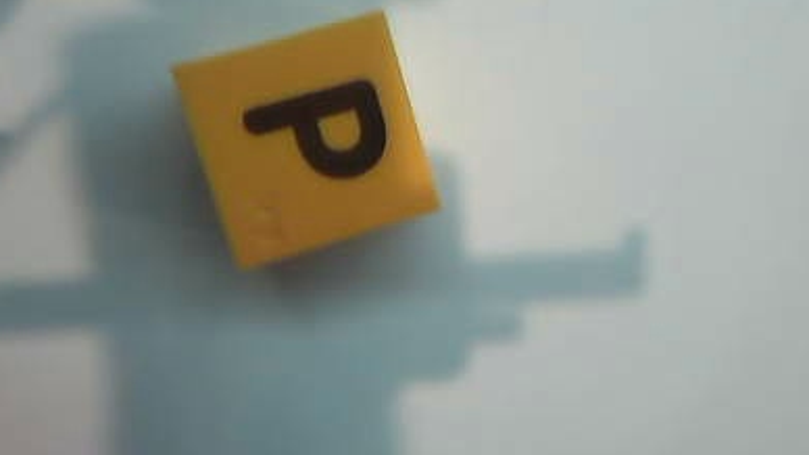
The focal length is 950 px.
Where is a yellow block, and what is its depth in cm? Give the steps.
Location: (303, 128)
Edge pixels: (206, 168), (410, 107)
Span in the image = √((410 − 206)² + (168 − 107)²) = 213 px
Physical span ≈ 4.9 cm
Distance from the camera = focal length × physical span / span in the image = 950 × 4.9 / 213 = 21.9 cm
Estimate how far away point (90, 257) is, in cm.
26.2
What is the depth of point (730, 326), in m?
0.301
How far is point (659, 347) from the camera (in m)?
0.297
